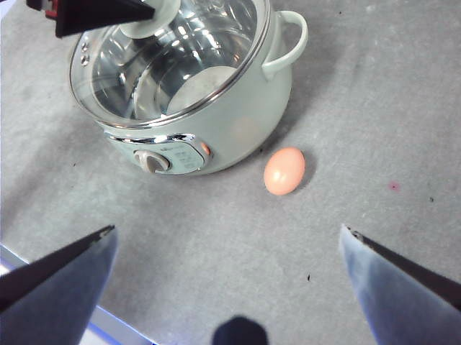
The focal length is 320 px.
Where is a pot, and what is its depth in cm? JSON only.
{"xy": [186, 97], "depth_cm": 45.8}
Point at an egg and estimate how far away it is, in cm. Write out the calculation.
Location: (285, 168)
Opposite edges: (284, 148), (284, 194)
Apparent size = 194 − 148 = 46 px
Actual size ≈ 5.2 cm
Depth = focal length × actual size ÷ apparent size = 320 × 5.2 ÷ 46 = 36.2 cm
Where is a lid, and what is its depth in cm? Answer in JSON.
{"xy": [133, 83], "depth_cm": 44.6}
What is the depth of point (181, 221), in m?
0.413
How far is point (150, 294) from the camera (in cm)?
38.6
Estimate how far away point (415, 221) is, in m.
0.329
